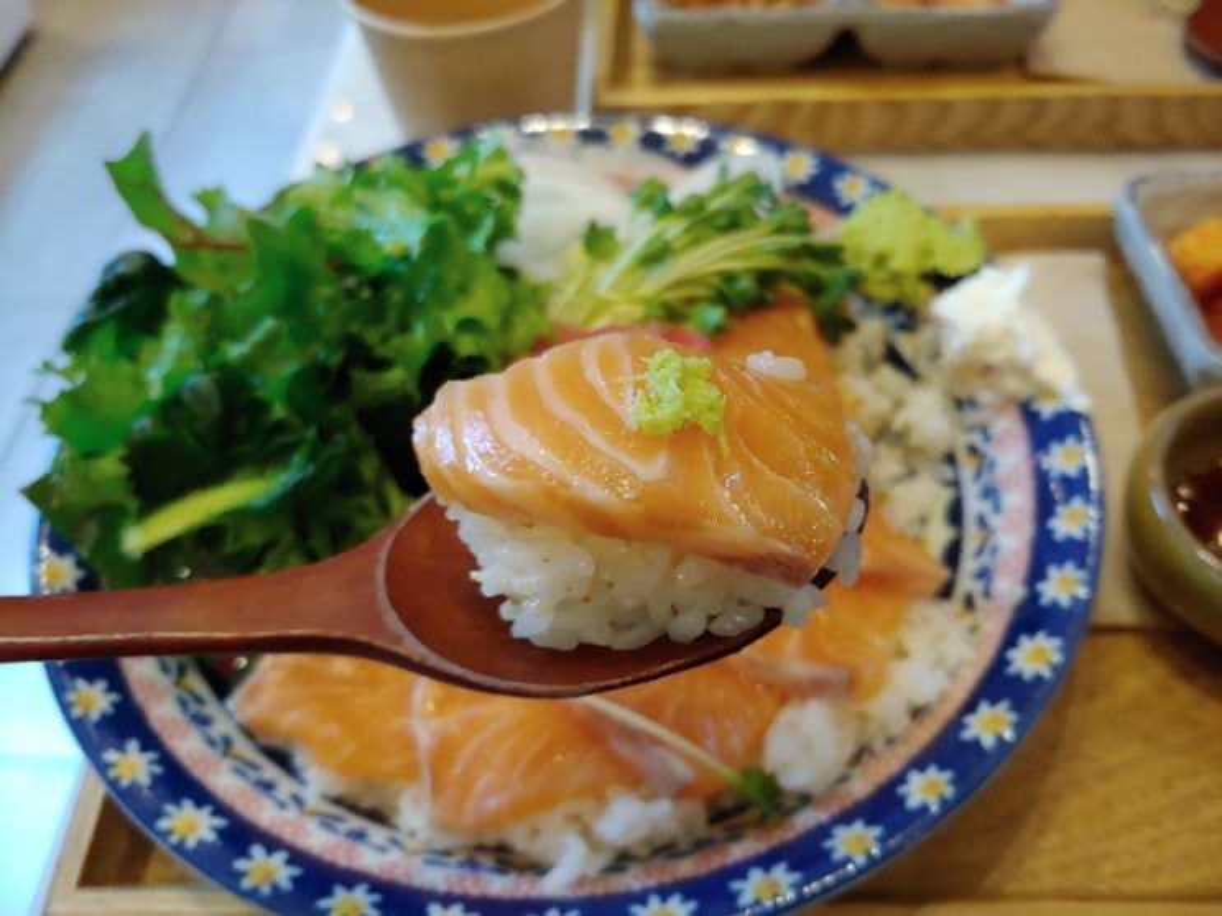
> What depth does the camera see the white rice at (624, 586) at?
0.256 metres
> The salmon slice at (643, 476) to the point at (630, 428), how far?
0.008 metres
> What's the range from the camera to the salmon slice at (643, 476)?
0.239 metres
> Guess how far the green wasabi garnish at (907, 249) is from the lens.
0.340 metres
> Range to the point at (216, 334)?
0.320 metres
> dist the green wasabi garnish at (907, 249) to the white rice at (624, 586)?
0.121 metres
> Which one is deeper in the image, the point at (334, 308) or the point at (689, 594)?
the point at (334, 308)
> how far the point at (334, 308) from the point at (216, 334)
0.024 metres
